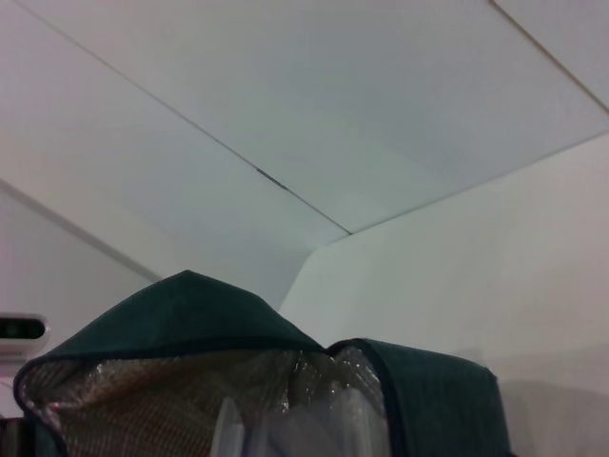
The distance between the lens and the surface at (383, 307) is 54.5 centimeters.
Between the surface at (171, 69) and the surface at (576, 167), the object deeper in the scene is the surface at (171, 69).
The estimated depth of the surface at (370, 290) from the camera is 58.6 centimeters.
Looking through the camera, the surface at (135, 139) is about 68.4 centimeters away.
